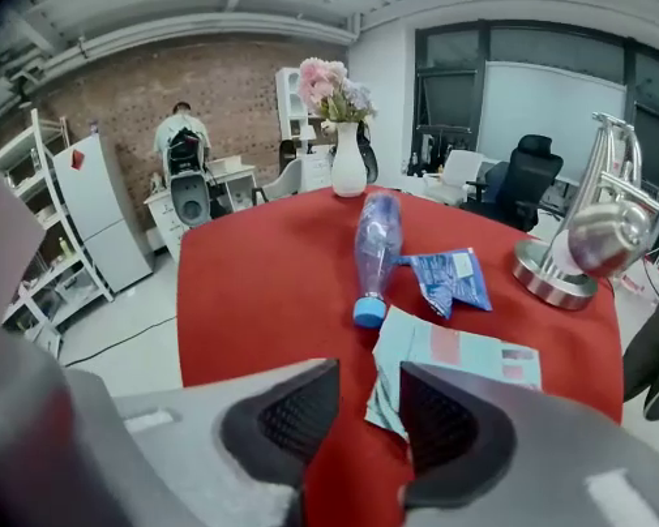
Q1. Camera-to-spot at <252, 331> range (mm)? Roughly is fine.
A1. 201 millimeters

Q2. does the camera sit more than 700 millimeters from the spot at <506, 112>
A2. Yes

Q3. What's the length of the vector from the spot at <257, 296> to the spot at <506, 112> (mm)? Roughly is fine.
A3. 2942 millimeters

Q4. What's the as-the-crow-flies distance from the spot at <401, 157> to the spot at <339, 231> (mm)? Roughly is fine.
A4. 2785 millimeters

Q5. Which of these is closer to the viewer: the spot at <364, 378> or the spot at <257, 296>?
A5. The spot at <364, 378>

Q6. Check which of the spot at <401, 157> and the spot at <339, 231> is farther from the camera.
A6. The spot at <401, 157>

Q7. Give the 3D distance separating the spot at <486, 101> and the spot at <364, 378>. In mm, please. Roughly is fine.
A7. 3031 millimeters

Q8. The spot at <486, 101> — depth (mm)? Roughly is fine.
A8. 1484 millimeters

